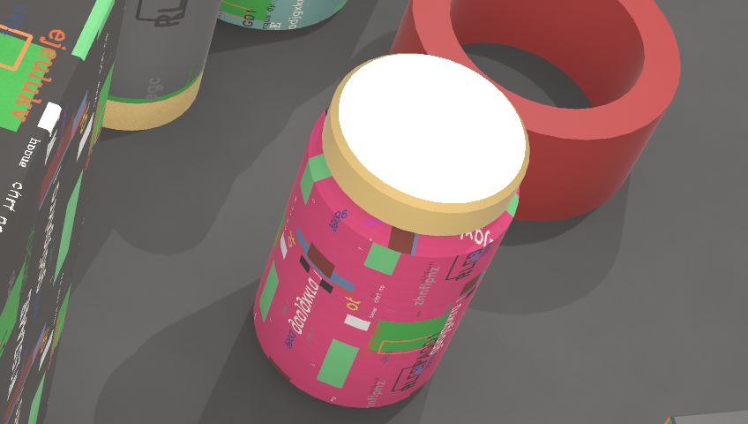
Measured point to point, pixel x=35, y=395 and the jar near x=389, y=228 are 4 in apart.
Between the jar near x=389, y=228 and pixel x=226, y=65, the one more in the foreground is the jar near x=389, y=228.
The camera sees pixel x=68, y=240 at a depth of 17 in.
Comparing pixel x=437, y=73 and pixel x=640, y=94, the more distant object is pixel x=640, y=94.
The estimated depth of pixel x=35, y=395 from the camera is 19 in.
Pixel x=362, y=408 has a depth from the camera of 22 in.
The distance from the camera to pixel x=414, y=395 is 23 in.
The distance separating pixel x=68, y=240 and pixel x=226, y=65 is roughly 9 in.
